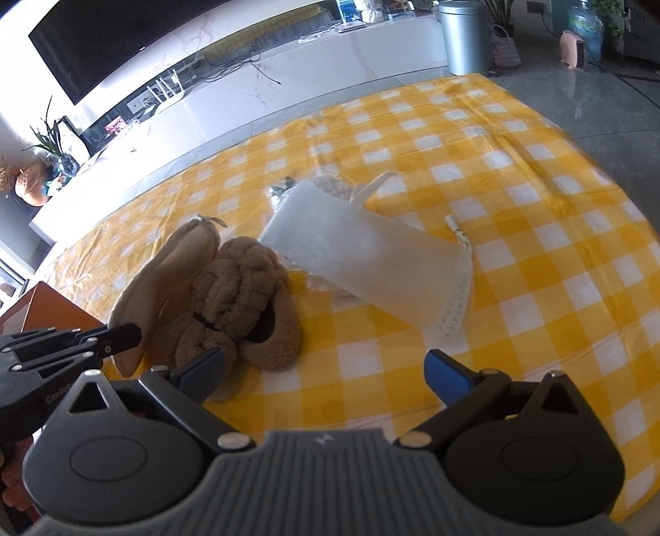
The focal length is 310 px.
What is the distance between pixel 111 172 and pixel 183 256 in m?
1.81

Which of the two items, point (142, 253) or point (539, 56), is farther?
point (539, 56)

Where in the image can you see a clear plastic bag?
(371, 264)

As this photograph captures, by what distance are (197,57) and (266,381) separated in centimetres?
177.9

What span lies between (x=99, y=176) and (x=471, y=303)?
2.03 meters

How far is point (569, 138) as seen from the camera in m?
0.25

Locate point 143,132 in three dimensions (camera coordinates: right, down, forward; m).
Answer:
(-0.985, -0.782, 1.315)

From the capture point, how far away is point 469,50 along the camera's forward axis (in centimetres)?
101.2

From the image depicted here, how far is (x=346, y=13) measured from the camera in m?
1.16

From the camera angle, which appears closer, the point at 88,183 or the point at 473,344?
the point at 473,344

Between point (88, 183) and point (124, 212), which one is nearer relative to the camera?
point (124, 212)

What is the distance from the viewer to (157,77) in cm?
127.5

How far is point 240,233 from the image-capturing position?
1.030 ft

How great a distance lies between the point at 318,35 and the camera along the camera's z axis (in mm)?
1185

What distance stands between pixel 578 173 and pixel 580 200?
0.139 feet

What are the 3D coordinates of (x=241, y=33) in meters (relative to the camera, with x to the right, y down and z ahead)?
(-0.450, -1.300, 1.214)

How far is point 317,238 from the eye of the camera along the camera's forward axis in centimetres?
18.0

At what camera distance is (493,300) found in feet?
0.64
